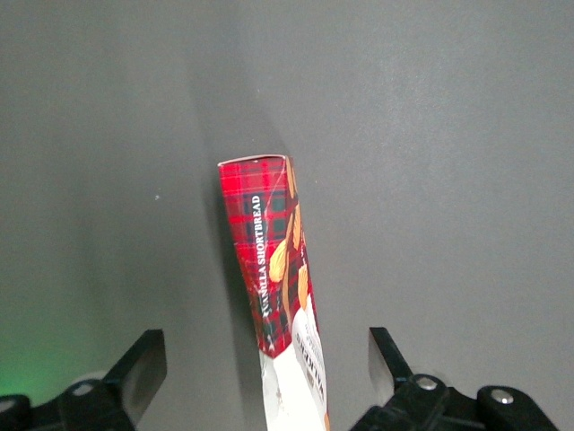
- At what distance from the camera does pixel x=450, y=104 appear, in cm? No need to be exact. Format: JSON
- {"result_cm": 30}
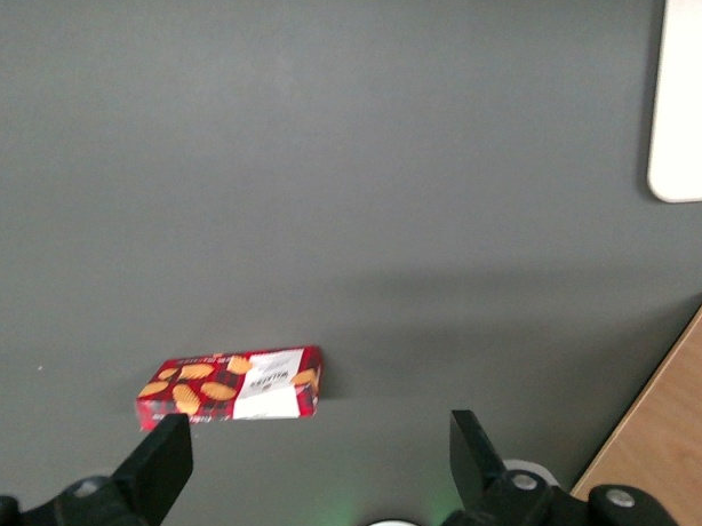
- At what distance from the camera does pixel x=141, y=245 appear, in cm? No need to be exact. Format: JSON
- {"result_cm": 57}
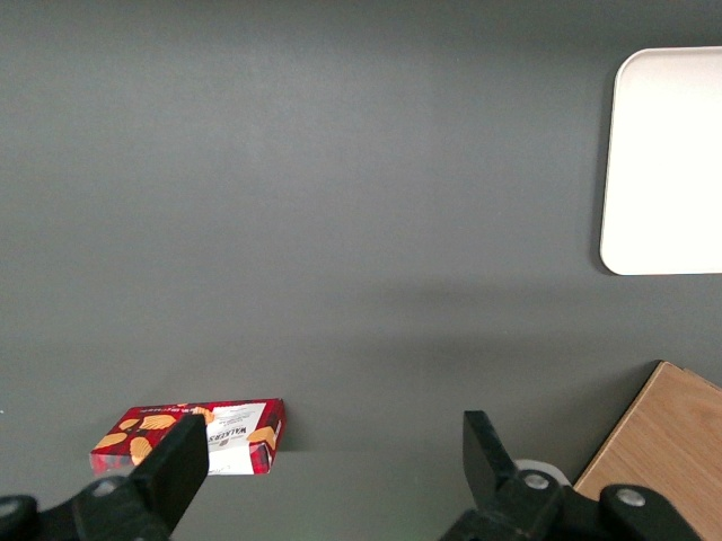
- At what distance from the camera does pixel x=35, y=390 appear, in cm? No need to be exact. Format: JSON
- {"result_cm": 61}
